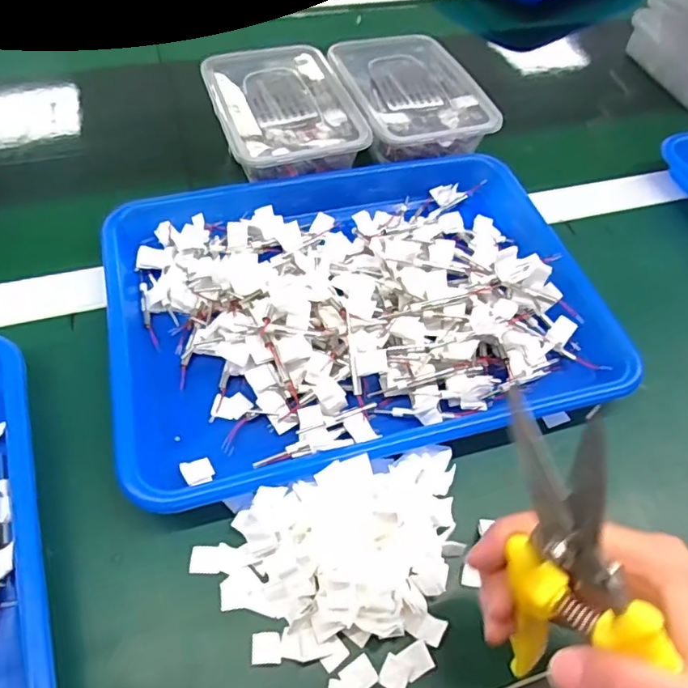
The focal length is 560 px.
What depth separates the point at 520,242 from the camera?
0.463m

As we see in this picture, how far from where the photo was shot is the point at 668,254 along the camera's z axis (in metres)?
0.464

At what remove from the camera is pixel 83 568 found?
1.009ft

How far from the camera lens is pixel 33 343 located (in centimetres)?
38.0

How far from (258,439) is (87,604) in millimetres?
123

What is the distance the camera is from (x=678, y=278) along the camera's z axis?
451 millimetres

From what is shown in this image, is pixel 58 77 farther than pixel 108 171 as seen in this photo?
Yes

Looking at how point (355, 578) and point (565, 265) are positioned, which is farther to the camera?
point (565, 265)

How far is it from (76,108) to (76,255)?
0.173 metres

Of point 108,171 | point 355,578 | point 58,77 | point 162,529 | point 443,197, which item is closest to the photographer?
point 355,578

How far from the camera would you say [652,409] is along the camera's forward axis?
0.377m

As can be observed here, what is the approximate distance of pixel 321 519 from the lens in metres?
0.303

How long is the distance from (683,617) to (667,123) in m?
0.637

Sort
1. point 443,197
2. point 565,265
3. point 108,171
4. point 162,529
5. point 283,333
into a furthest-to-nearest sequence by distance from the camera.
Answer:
point 108,171 → point 443,197 → point 565,265 → point 283,333 → point 162,529

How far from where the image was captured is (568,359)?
39.2 centimetres

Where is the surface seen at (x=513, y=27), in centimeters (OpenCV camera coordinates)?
(23.5, -43.8, 77.3)

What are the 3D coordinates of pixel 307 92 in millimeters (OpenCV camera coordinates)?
(-31, -220, 490)

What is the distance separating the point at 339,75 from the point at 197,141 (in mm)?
146

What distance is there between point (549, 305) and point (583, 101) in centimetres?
50.7

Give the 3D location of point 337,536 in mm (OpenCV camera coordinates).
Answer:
(-4, 102, 299)

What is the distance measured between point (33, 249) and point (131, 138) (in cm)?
14.0

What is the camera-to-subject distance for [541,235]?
0.445 m

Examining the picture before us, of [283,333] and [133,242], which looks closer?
[283,333]
